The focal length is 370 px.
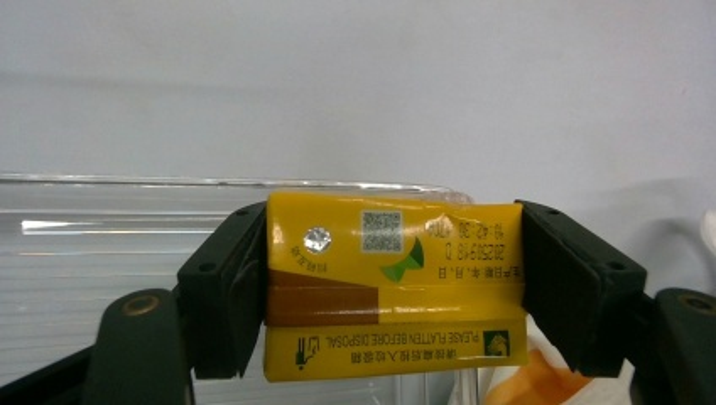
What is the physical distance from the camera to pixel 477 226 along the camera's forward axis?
88 mm

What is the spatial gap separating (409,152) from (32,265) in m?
0.190

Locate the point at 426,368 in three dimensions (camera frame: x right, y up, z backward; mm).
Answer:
(16, -39, -86)

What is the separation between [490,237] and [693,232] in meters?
0.267

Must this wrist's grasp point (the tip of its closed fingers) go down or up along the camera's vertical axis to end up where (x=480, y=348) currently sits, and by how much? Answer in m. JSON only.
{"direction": "down", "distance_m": 0.027}

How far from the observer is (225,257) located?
0.234 feet

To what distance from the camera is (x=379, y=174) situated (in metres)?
0.205

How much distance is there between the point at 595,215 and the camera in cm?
23.9

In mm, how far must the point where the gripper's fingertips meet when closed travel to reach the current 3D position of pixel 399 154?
103

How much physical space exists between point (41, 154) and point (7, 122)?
0.064ft

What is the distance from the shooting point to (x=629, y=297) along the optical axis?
0.220 feet

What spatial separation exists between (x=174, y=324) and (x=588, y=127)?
0.886 ft

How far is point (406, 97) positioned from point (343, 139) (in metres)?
0.047

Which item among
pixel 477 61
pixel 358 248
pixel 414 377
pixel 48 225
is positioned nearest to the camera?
pixel 358 248

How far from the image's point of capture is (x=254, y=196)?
18.7 centimetres

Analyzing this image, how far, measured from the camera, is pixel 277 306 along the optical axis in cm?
8.4

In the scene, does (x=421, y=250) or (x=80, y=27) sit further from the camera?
(x=80, y=27)

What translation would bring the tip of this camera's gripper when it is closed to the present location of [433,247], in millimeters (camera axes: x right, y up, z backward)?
(8, -3, 27)

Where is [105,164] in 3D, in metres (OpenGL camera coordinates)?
(-0.120, 0.018, -0.173)

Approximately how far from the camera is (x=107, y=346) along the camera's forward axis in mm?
56

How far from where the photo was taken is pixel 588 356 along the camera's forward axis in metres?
0.071

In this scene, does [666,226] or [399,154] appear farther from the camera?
[666,226]

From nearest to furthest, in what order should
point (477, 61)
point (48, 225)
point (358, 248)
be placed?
point (358, 248) → point (48, 225) → point (477, 61)

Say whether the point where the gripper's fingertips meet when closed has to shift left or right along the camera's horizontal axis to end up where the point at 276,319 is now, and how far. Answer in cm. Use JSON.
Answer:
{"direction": "left", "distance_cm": 2.8}

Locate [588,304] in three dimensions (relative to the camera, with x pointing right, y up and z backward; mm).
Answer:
(44, -19, -70)

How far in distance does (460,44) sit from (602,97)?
11.0cm
